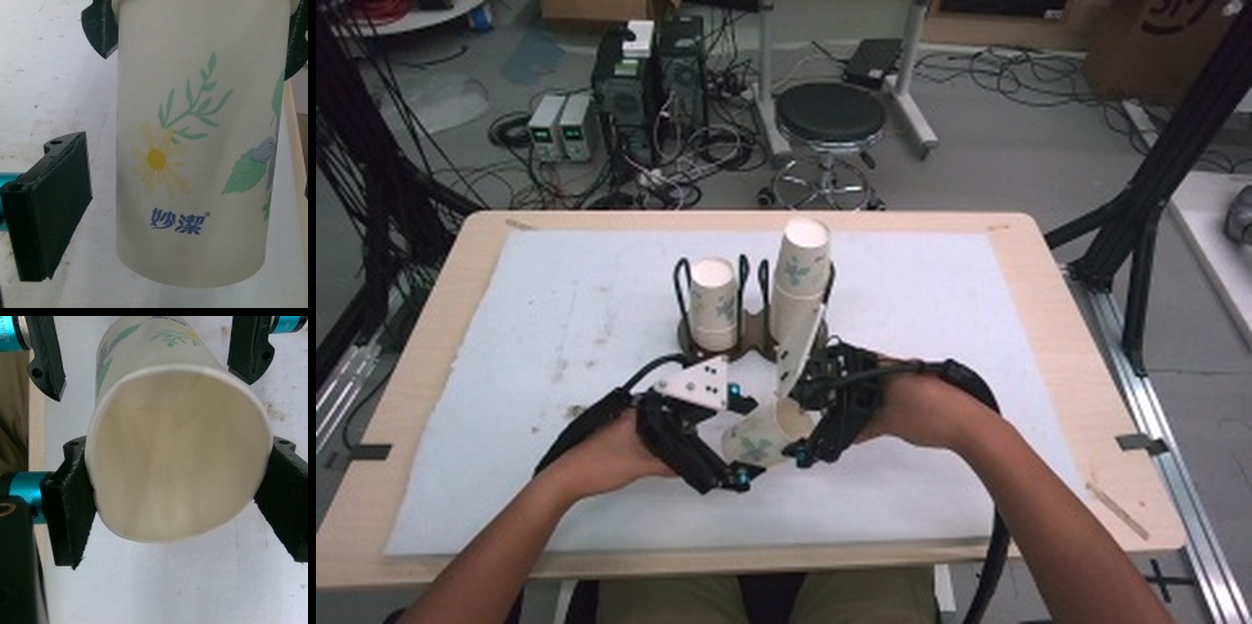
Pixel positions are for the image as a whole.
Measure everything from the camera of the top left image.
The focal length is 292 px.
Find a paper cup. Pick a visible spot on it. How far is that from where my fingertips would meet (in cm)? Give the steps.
Where the fingertips would meet: pixel (199, 162), depth ≈ 11.2 cm
Paper cup: pixel (199, 129), depth ≈ 7.4 cm
Ahead = object depth - fingertip depth = 7.4 - 11.2 = -3.8 cm
Right of the fingertips ≈ -0.3 cm
Down from the fingertips ≈ -1.1 cm
Total distance = sqrt(ahead^2 + right^2 + down^2) = sqrt((-3.8)^2 + (-0.3)^2 + (-1.1)^2) = 4.0 cm
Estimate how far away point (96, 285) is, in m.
0.162
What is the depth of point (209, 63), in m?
0.071
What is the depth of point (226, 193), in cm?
7.8
